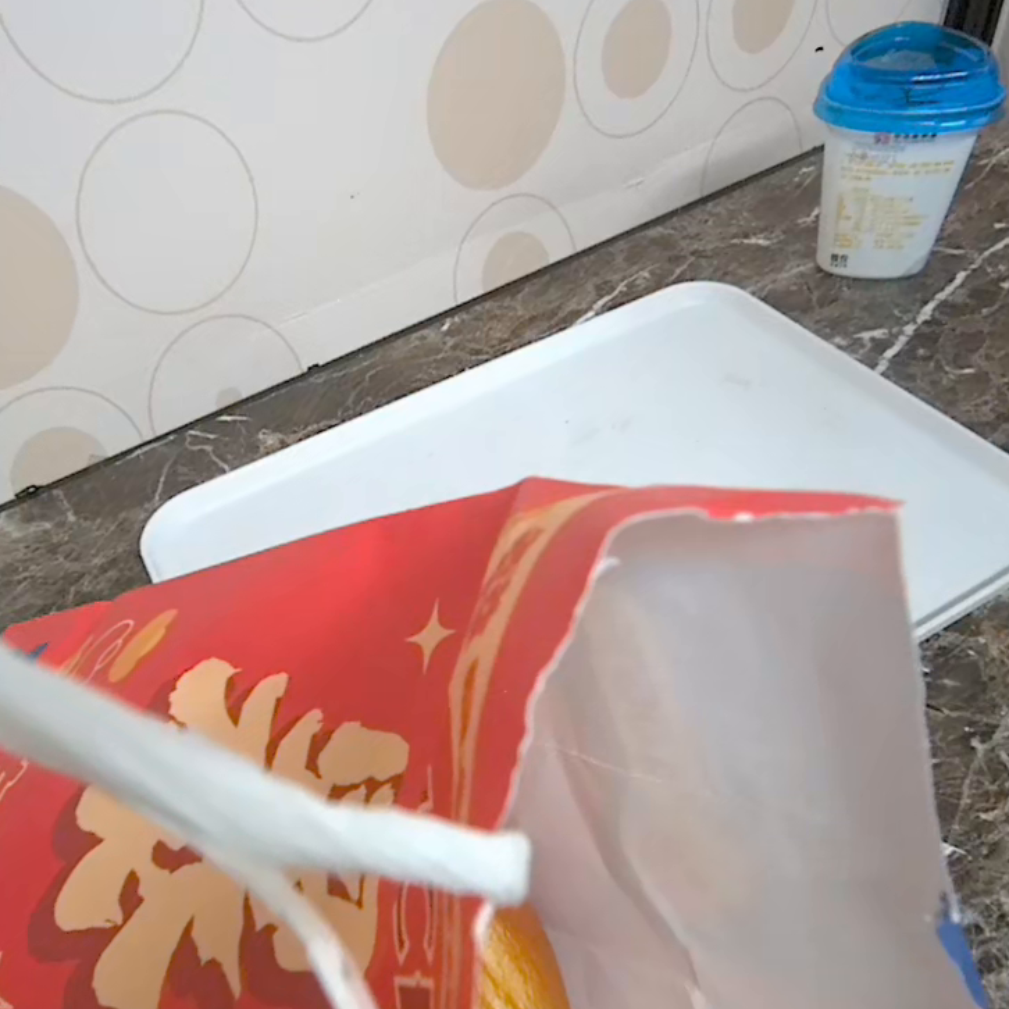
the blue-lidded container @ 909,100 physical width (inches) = 3.6
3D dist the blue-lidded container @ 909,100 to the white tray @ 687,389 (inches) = 7.4
